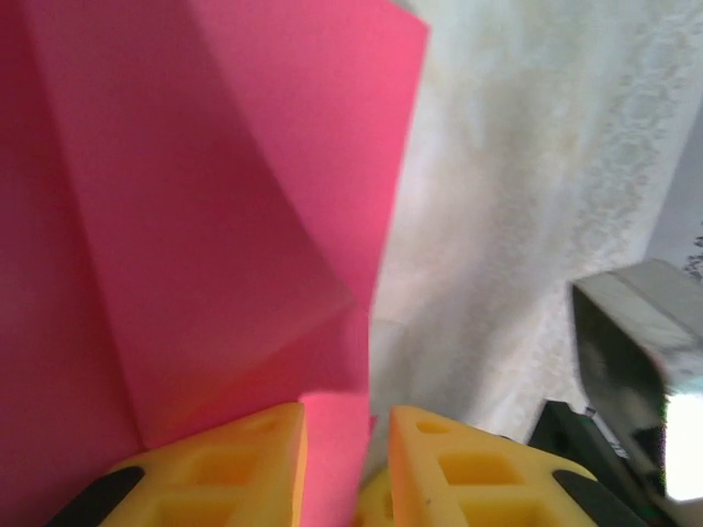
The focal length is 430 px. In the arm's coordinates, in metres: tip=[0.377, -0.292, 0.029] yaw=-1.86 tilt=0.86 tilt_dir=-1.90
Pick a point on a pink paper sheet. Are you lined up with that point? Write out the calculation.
Pink paper sheet: at (227, 137)
Going straight down, the gripper lands at: (327, 410)
Offset right in the image ≈ -0.015 m
Offset up in the image ≈ 0.061 m
Image right, in the arm's axes = (cos(yaw), sin(yaw)) = (cos(-1.86), sin(-1.86)) = (-0.285, -0.958)
Image up, in the arm's axes = (-sin(yaw), cos(yaw)) = (0.958, -0.285)
Move = offset right * image right + offset up * image up = -0.015 * (-0.285, -0.958) + 0.061 * (0.958, -0.285) = (0.063, -0.003) m
Goal = tip + move = (0.377, -0.292) + (0.063, -0.003) = (0.440, -0.295) m
Length of the move = sqrt(0.063^2 + (-0.003)^2) = 0.063 m
Lined up (within 0.02 m)? 0.063 >= 0.02, so no
